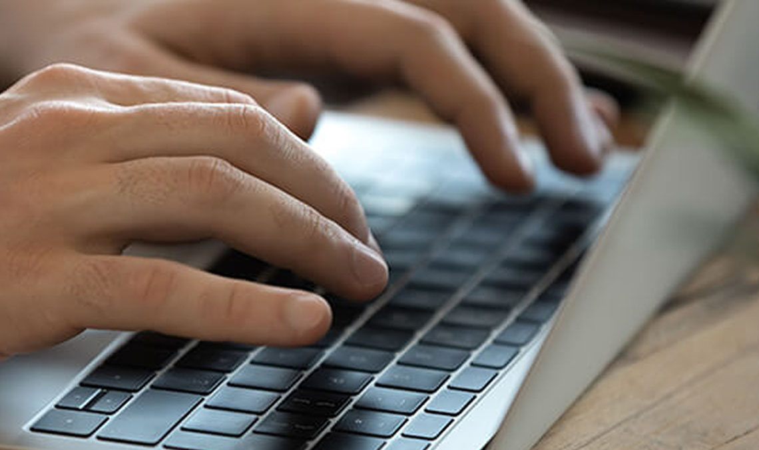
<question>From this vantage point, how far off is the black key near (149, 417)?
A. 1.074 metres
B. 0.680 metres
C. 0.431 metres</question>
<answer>C.</answer>
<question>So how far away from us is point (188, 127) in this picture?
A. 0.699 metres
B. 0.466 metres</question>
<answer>B.</answer>
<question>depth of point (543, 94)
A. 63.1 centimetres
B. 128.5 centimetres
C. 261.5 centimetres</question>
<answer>A.</answer>
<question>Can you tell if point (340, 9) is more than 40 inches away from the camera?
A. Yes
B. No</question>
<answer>B.</answer>
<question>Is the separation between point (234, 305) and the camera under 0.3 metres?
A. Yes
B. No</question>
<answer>B.</answer>
